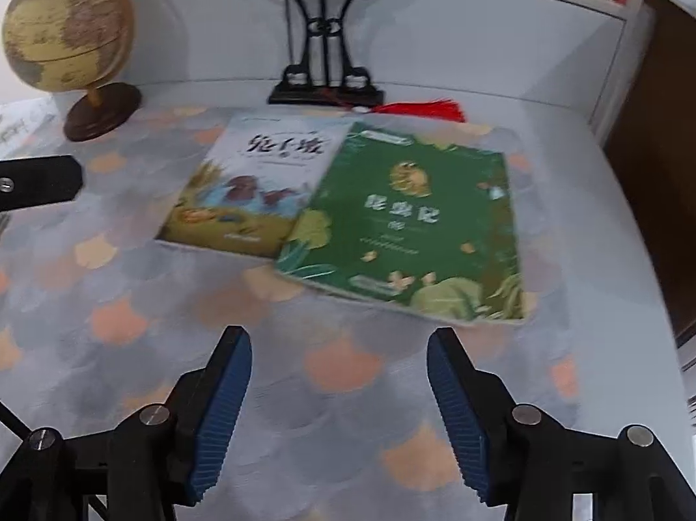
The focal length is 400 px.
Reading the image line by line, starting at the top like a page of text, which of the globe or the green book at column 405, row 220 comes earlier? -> the globe
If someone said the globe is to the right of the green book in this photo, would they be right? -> no
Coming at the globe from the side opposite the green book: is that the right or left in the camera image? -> left
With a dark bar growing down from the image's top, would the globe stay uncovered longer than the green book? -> no
